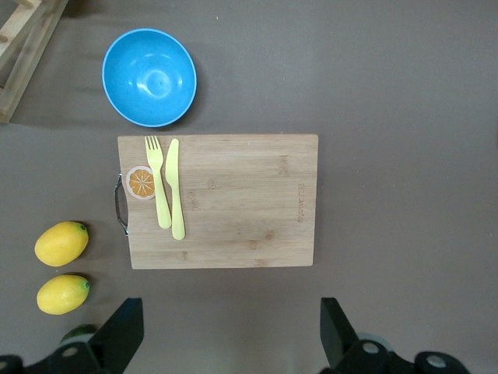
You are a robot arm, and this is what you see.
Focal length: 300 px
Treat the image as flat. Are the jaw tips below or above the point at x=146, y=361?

Above

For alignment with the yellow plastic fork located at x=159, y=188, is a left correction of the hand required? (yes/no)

Yes

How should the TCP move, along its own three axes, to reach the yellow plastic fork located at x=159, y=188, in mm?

Left 144 millimetres / up 36 millimetres / forward 341 millimetres

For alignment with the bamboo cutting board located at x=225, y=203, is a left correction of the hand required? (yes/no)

Yes

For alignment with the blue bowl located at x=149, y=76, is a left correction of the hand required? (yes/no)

Yes

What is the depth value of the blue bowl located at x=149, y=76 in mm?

465 millimetres

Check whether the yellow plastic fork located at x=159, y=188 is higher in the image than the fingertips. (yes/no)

Yes

